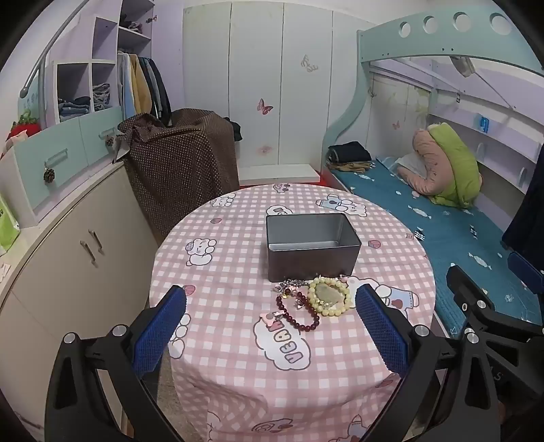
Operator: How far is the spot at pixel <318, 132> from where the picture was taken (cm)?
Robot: 160.6 cm
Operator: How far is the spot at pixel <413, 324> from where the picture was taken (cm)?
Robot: 24.2 cm
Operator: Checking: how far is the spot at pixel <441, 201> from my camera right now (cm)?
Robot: 113.3 cm
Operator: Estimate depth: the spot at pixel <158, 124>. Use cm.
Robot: 106.0 cm
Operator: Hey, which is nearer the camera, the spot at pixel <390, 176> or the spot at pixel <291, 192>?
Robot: The spot at pixel <291, 192>
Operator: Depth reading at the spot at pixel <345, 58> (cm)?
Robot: 121.2 cm
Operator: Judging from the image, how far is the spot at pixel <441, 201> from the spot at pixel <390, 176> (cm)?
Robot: 48.2 cm
